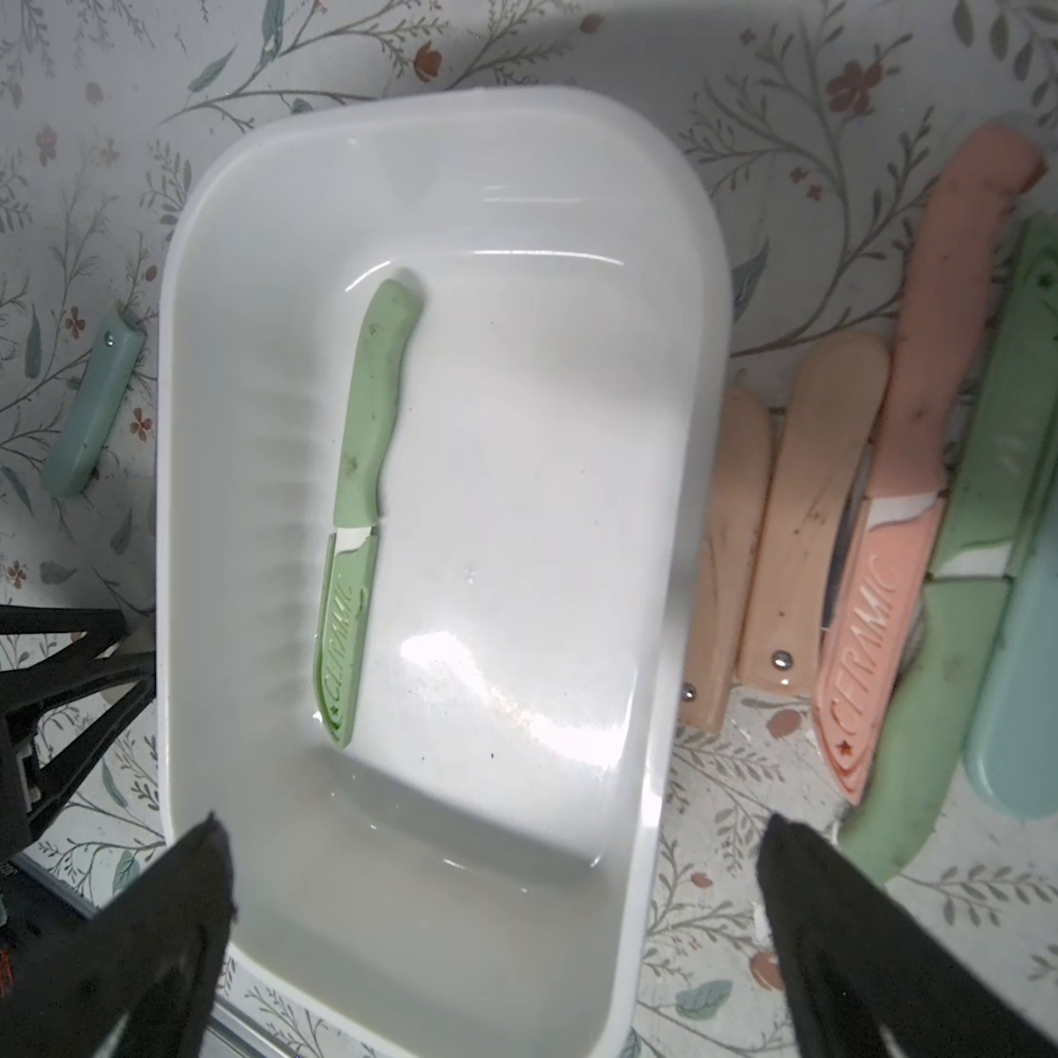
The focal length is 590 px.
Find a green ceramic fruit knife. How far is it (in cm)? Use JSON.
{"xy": [395, 306], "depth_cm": 21.6}
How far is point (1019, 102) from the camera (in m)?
0.148
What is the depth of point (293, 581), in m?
0.238
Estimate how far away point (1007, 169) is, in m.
0.145
